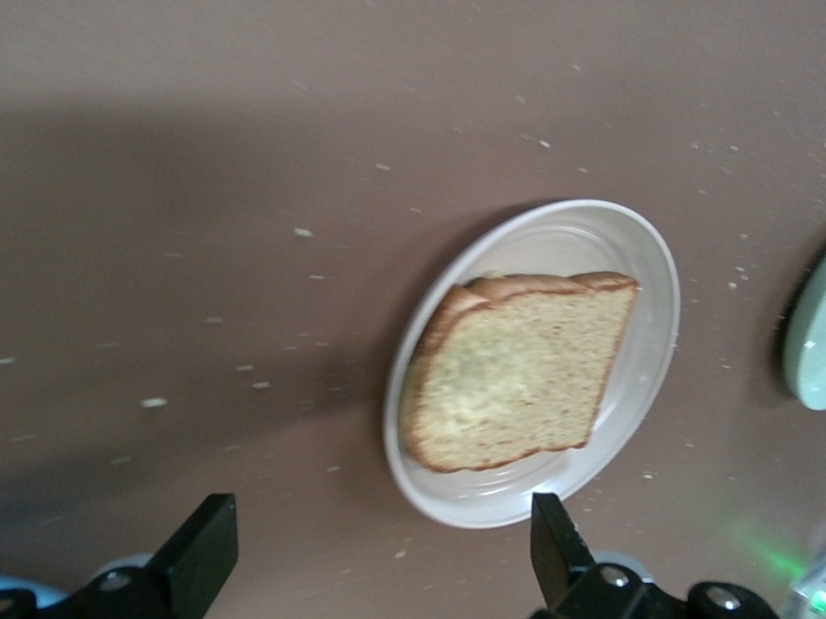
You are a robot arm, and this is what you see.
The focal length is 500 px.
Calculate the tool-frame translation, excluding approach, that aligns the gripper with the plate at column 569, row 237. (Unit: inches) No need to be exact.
The gripper should go 4in to the right and 4in up.
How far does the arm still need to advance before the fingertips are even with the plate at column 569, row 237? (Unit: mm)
112mm.
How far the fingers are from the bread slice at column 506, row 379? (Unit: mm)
Around 118mm to the bread slice at column 506, row 379.
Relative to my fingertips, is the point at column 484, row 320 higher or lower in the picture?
The point at column 484, row 320 is higher in the picture.
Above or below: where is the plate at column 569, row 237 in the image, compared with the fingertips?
The plate at column 569, row 237 appears above the fingertips in the image.
